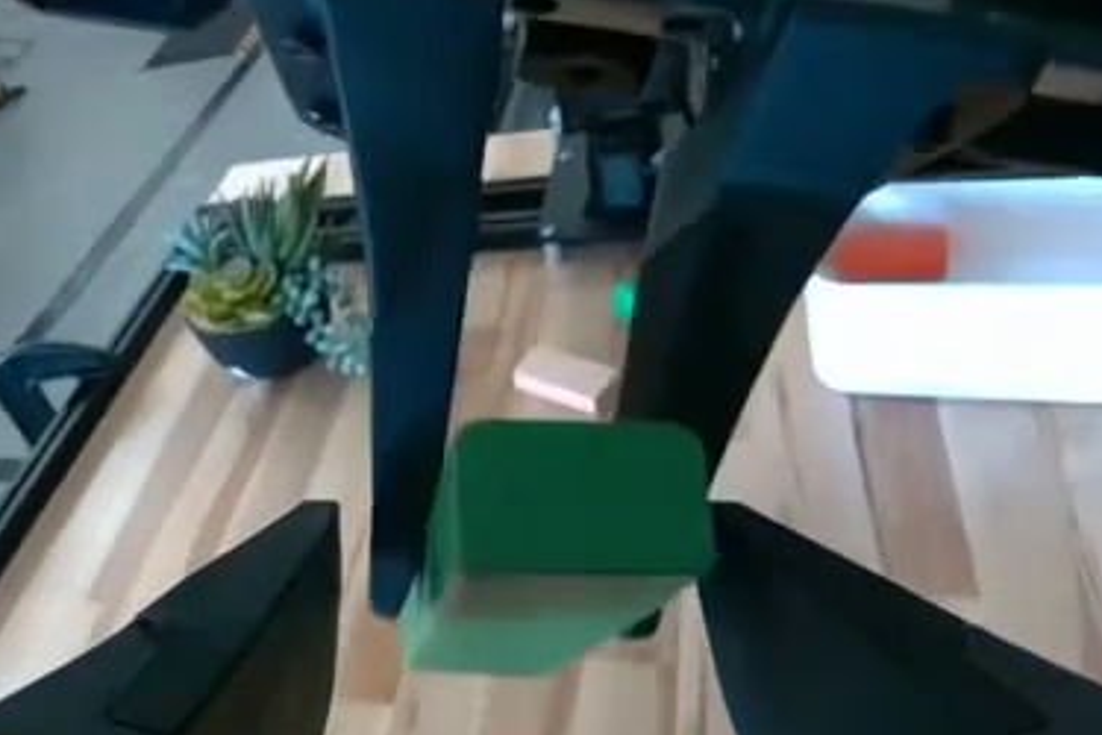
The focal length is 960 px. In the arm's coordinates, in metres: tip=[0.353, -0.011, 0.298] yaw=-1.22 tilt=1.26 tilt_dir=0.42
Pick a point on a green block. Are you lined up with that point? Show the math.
Green block: pixel (565, 539)
Going straight down, the gripper lands: below the image
Error right in the image ≈ 0.004 m
Error up in the image ≈ -0.014 m, ignoring height (the point only appears above the landing spot because of the viewpoint)
Image right, in the arm's axes = (cos(yaw), sin(yaw)) = (cos(-1.22), sin(-1.22)) = (0.344, -0.939)
Image up, in the arm's axes = (-sin(yaw), cos(yaw)) = (0.939, 0.344)
Move = error right · image right + error up · image up = 0.004 · (0.344, -0.939) + (-0.014) · (0.939, 0.344) = (-0.012, -0.009) m
Target = tip + move = (0.353, -0.011) + (-0.012, -0.009) = (0.341, -0.020) m
Length of the move = √((-0.012)² + (-0.009)²) = 0.015 m
Lined up (within 0.02 m)? 0.015 < 0.02, so yes
